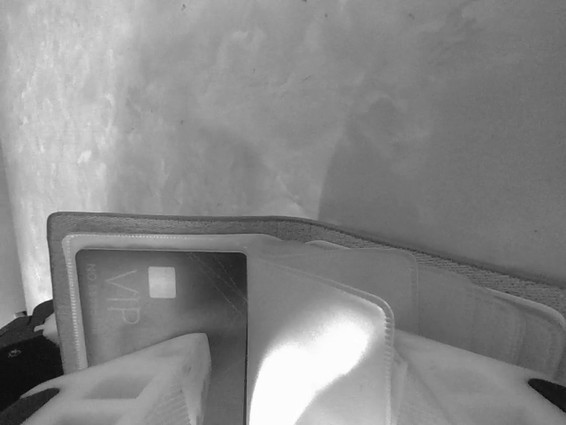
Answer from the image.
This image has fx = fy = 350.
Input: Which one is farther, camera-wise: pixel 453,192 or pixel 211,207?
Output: Pixel 211,207.
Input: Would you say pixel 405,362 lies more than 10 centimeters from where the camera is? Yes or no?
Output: No.
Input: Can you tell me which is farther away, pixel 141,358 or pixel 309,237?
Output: Pixel 309,237.
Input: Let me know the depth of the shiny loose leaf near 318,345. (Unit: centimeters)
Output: Around 8.9 centimeters.
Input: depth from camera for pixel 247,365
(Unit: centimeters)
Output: Around 10.5 centimeters.
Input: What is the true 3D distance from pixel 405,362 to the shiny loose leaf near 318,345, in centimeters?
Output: Around 2.4 centimeters.
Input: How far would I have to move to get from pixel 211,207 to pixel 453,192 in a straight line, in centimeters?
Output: Around 10.0 centimeters.
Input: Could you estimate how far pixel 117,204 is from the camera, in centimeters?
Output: Around 22.2 centimeters.
